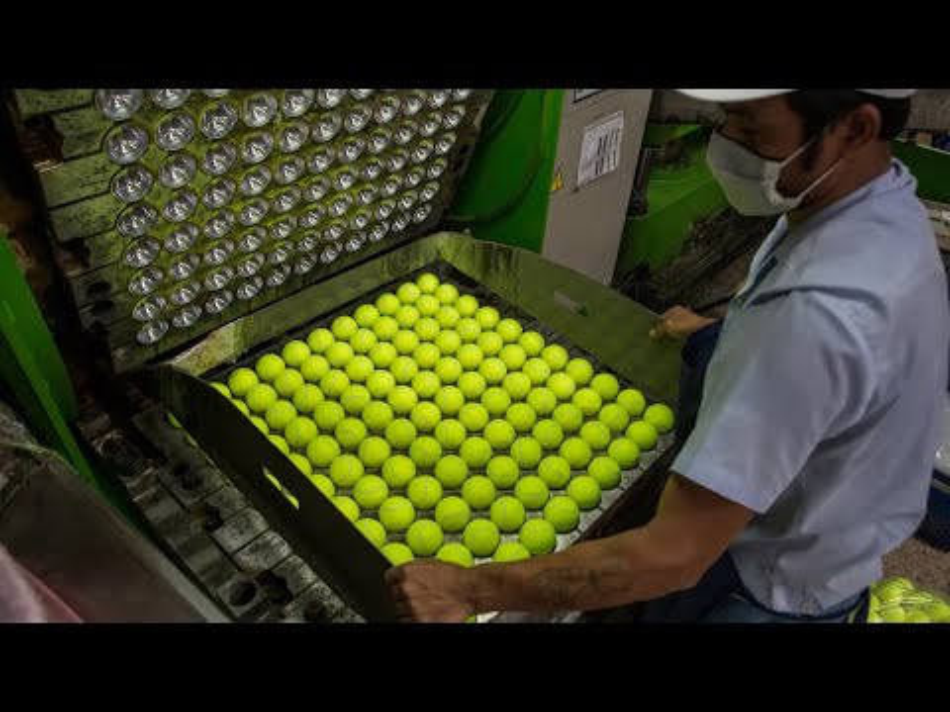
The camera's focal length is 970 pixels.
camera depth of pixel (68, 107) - 117.6 cm
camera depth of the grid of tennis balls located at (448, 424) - 169.8 cm
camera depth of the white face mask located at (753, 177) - 109.1 cm
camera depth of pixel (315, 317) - 185.3 cm
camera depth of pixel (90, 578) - 104.6 cm
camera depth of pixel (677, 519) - 106.5 cm
